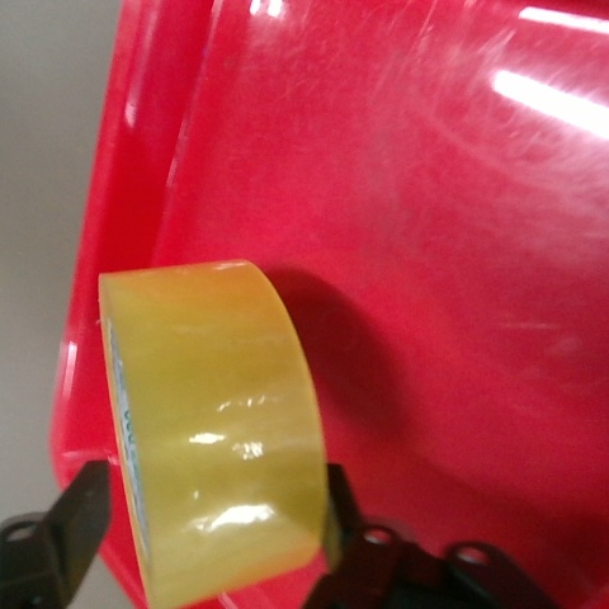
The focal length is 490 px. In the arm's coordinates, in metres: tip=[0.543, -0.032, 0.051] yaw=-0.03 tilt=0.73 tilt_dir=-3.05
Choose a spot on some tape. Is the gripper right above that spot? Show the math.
Tape: pixel (218, 430)
Where the gripper would land: (217, 485)
Offset right in the picture: about 0.023 m
Offset up in the picture: about 0.035 m
Picture right, in the arm's axes = (cos(yaw), sin(yaw)) = (cos(-0.03), sin(-0.03)) = (1.000, -0.030)
Picture up, in the arm's axes = (-sin(yaw), cos(yaw)) = (0.030, 1.000)
Move = offset right * picture right + offset up * picture up = 0.023 * (1.000, -0.030) + 0.035 * (0.030, 1.000) = (0.024, 0.034) m
New position = tip + move = (0.543, -0.032) + (0.024, 0.034) = (0.567, 0.002) m
Distance to move = sqrt(0.024^2 + 0.034^2) = 0.042 m
Lined up (within 0.02 m)? 0.042 >= 0.02, so no
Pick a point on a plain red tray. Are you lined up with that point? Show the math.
Plain red tray: pixel (430, 168)
Where the gripper would land: (217, 485)
Offset right in the picture: about 0.046 m
Offset up in the picture: about 0.102 m
Picture right, in the arm's axes = (cos(yaw), sin(yaw)) = (cos(-0.03), sin(-0.03)) = (1.000, -0.030)
Picture up, in the arm's axes = (-sin(yaw), cos(yaw)) = (0.030, 1.000)
Move = offset right * picture right + offset up * picture up = 0.046 * (1.000, -0.030) + 0.102 * (0.030, 1.000) = (0.049, 0.101) m
New position = tip + move = (0.543, -0.032) + (0.049, 0.101) = (0.592, 0.069) m
Distance to move = sqrt(0.049^2 + 0.101^2) = 0.112 m
Lined up (within 0.02 m)? 0.112 >= 0.02, so no
